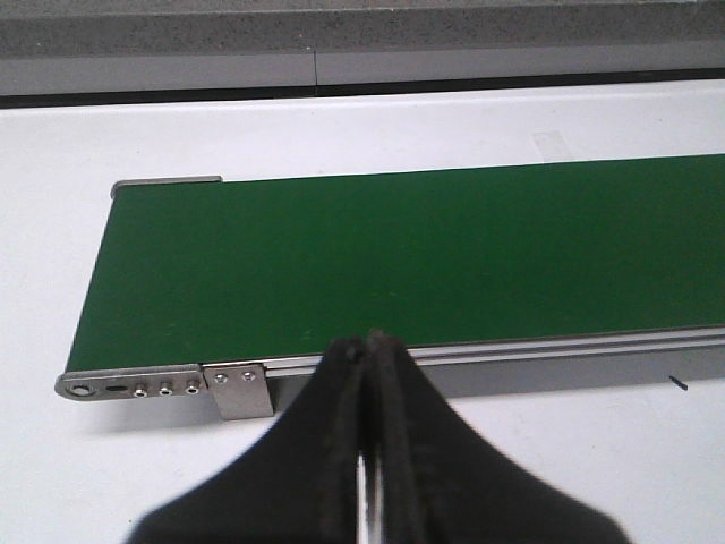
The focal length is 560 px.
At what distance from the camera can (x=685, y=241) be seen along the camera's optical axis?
0.389 metres

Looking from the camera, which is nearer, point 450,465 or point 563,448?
point 450,465

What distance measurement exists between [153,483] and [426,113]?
1.380 ft

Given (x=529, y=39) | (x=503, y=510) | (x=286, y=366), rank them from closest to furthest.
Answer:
(x=503, y=510), (x=286, y=366), (x=529, y=39)

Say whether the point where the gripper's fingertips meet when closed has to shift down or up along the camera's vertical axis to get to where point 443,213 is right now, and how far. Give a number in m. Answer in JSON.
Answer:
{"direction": "up", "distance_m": 0.059}

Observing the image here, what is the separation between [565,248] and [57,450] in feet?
1.172

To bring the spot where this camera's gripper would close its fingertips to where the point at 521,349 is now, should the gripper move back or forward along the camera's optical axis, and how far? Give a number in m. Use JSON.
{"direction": "forward", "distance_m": 0.223}

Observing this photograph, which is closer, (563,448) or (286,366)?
(286,366)

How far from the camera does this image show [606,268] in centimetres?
37.3

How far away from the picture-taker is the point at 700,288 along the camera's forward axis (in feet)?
1.190

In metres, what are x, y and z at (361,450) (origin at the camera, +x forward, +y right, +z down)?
(0.102, 0.000, 0.037)

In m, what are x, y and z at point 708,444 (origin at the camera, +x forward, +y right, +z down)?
(0.366, 0.225, 0.128)

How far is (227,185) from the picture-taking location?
1.372 feet

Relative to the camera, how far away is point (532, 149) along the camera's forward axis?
551mm

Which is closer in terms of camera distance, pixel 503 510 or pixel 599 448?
pixel 503 510

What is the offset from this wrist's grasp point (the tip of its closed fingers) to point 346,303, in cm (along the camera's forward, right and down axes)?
(23.6, -1.1, 0.1)

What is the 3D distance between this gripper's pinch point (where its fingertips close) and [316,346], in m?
0.219

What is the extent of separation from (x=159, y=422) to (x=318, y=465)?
0.344 meters

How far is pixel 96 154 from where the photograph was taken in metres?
0.538

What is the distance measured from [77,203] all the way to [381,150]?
11.05 inches

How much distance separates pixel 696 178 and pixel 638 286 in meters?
0.130

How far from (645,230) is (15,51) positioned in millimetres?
586

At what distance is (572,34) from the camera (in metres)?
0.586

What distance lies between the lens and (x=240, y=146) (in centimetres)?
55.2

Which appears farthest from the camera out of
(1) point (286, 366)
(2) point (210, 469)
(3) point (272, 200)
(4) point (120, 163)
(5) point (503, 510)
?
(4) point (120, 163)

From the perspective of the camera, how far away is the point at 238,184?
0.419 meters

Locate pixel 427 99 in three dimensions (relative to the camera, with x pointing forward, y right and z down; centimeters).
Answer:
(60.3, 6.9, -16.2)
